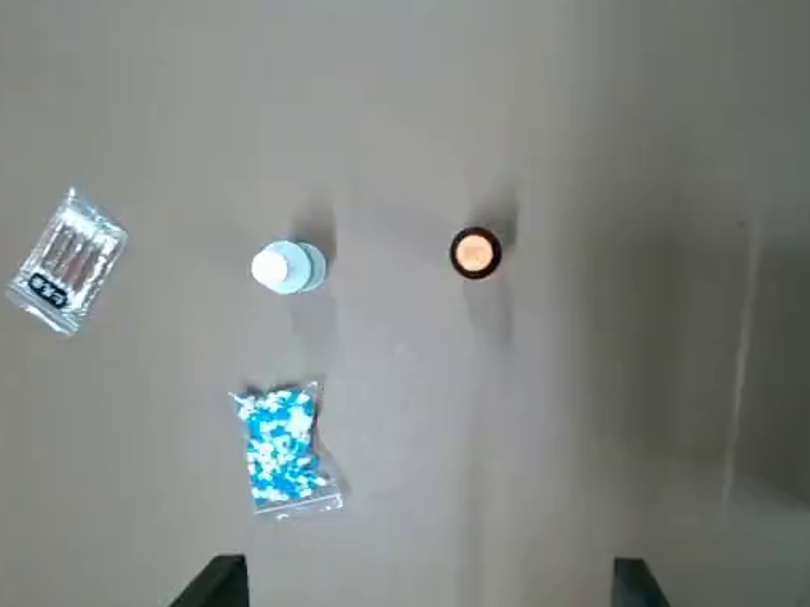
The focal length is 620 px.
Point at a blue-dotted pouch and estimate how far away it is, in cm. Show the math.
Position in the image: (292, 478)
Edges: (276, 388), (300, 512)
Size in pixels = √((300 - 276)² + (512 - 388)²) = 126 px
Physical size ≈ 13.4 cm
Depth = focal length × physical size / size in pixels = 620 × 13.4 / 126 = 65.9 cm
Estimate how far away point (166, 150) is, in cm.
58.7
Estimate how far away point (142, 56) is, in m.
0.573
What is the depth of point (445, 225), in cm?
59.2
